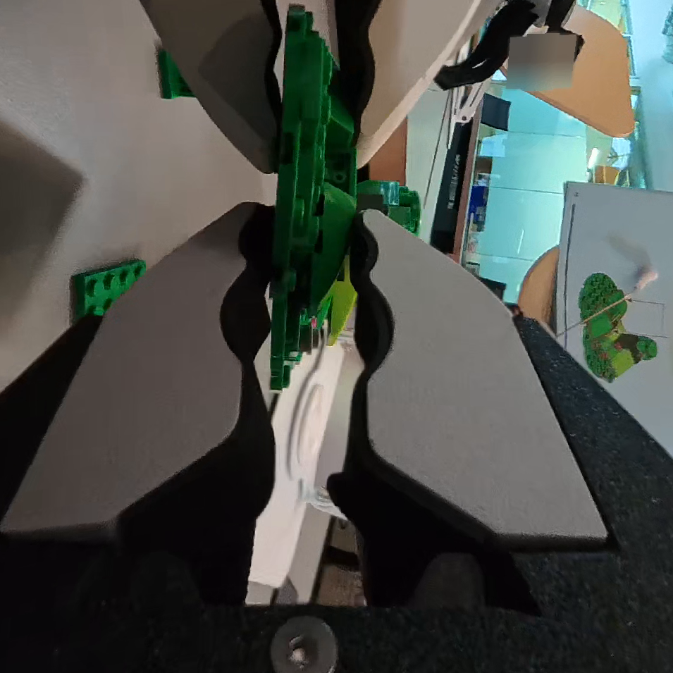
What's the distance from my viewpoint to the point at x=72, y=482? 2.7 inches.
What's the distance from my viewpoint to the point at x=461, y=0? 4.2 inches.
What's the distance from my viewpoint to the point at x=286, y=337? 4.6 inches.
